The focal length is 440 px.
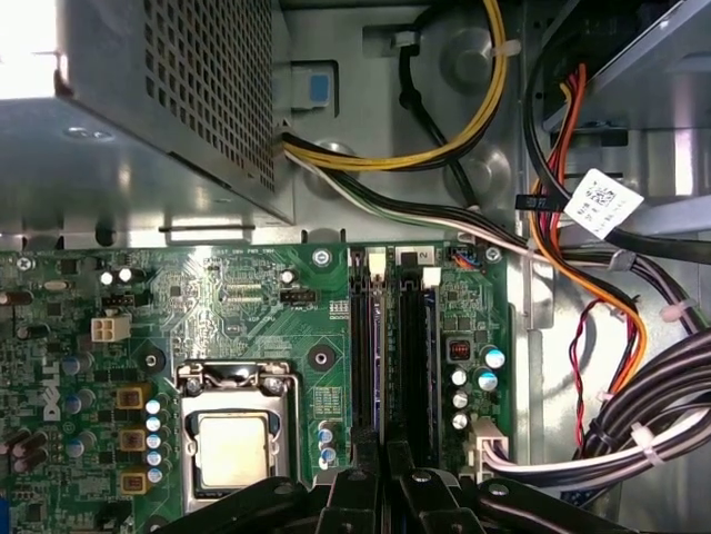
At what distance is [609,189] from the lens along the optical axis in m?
0.101

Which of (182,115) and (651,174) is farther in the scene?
(651,174)

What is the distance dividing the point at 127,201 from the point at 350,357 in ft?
0.349

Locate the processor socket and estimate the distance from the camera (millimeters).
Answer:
[233,444], 185 millimeters

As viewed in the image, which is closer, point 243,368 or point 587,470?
point 587,470

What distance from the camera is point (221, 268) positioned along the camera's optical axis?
0.629 feet

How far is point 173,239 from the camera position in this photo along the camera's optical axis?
19.7 centimetres

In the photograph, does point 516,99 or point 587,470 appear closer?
point 587,470

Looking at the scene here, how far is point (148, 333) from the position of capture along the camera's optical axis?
0.192m

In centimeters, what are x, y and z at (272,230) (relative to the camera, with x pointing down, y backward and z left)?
(-1.8, -19.7, 3.6)

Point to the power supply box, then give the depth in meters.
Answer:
(143, 110), 0.067 meters

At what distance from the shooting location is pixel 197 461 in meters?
0.186

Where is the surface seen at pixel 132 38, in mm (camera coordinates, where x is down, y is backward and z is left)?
(-34, -64, 32)

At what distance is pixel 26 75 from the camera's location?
49 mm

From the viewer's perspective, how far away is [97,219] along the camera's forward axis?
16.5 centimetres

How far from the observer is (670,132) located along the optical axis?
18.9 centimetres

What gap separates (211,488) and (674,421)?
17.2 cm

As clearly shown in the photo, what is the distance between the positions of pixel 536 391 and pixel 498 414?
0.026 meters

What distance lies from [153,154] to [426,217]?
0.425 ft
